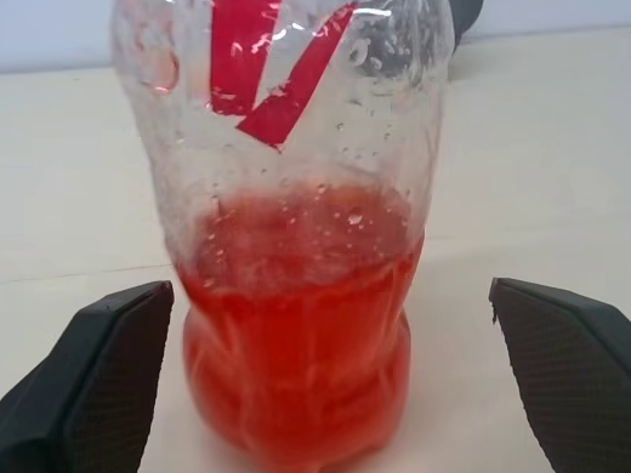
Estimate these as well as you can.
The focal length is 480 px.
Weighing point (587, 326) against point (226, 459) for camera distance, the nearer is point (587, 326).
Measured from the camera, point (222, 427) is 0.120 meters away.
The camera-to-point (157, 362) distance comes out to 0.090 meters.
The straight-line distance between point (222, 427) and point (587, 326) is 0.088 meters.
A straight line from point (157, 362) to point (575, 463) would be 0.074 meters long.
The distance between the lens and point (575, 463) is 0.074 meters.
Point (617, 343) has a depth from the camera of 0.069 meters.
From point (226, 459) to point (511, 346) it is 0.089 meters.
